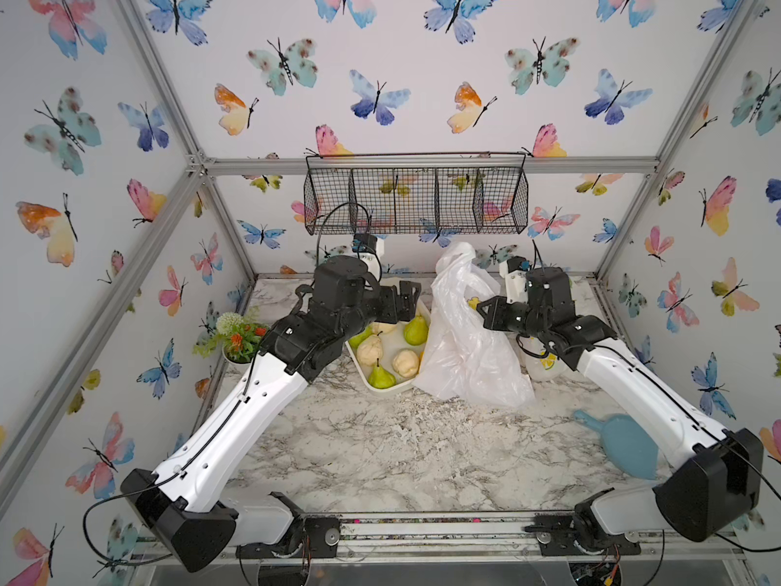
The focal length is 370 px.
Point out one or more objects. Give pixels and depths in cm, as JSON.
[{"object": "aluminium front rail", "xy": [403, 536], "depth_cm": 76.6}]
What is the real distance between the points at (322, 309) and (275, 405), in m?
0.134
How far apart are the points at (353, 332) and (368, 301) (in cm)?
5.9
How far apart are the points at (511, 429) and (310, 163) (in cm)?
83.4
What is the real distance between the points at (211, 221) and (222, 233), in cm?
4.2
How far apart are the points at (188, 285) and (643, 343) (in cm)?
125.9
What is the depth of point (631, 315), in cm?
110.5
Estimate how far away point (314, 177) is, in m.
0.958
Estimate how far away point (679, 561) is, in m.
0.742
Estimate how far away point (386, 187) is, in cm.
98.2
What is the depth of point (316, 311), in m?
0.501
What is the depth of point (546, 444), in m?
0.880
